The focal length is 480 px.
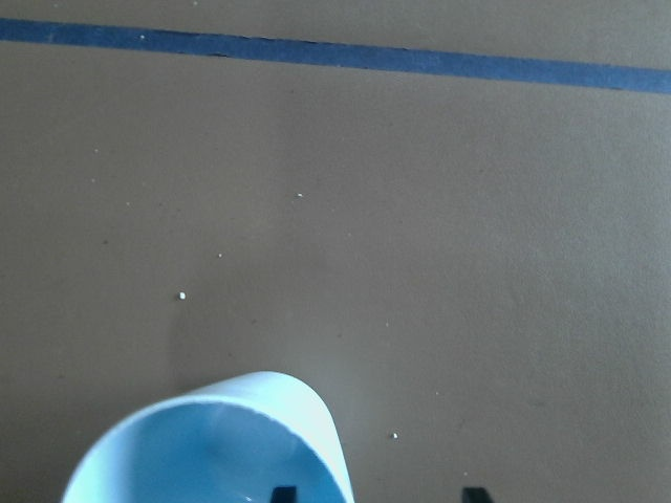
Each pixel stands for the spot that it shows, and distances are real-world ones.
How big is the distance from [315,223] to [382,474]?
105 millimetres

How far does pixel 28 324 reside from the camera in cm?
20.3

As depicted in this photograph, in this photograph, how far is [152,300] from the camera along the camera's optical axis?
7.93 inches

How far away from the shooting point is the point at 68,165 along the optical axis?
20.6cm

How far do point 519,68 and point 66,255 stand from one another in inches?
8.03

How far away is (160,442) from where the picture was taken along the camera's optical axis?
0.528 feet

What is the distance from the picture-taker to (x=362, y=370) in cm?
19.6

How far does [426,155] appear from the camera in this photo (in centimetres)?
20.0

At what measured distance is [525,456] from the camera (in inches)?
7.57

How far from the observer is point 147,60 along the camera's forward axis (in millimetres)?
207

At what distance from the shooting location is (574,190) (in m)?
0.196

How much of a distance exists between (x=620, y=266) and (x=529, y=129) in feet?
0.217

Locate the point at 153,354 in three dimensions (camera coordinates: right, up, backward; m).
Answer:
(-0.076, -0.043, -0.200)

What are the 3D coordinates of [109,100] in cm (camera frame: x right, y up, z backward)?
(-9.7, 6.4, -20.6)

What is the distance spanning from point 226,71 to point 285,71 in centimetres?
2.5

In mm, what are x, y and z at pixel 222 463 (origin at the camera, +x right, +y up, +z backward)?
(-46, -86, -195)

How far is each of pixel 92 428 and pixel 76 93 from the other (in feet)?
0.463

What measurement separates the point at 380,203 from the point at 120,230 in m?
0.109
